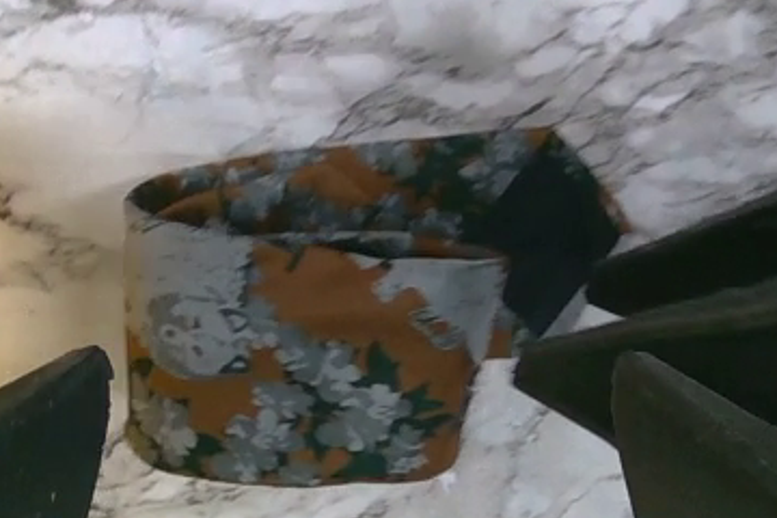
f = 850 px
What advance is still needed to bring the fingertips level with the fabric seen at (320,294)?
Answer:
4.9 centimetres.
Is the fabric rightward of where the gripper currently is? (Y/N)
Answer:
N.
